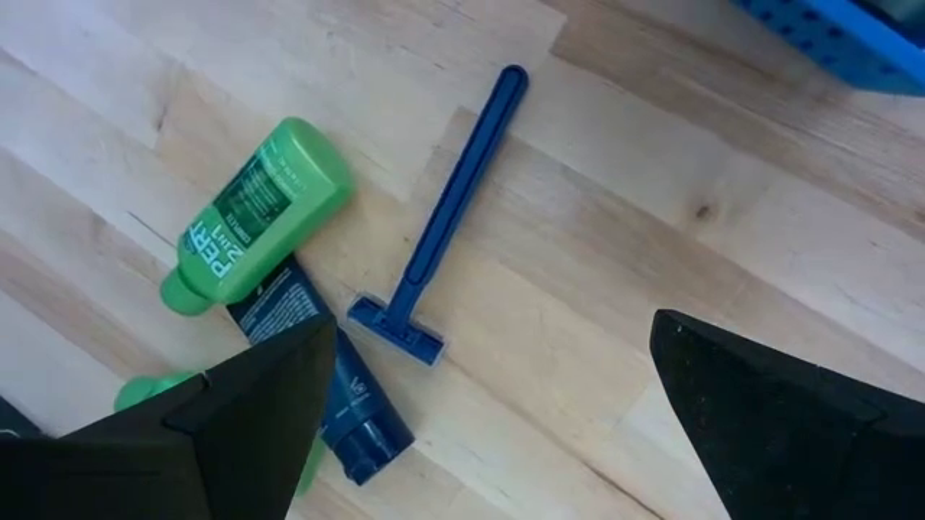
forward distance from the fingertips along the gripper's axis to the green bottle at [260, 210] = 0.075 m
up/down move to align with the green bottle at [260, 210] (tool frame) = 0.011 m up
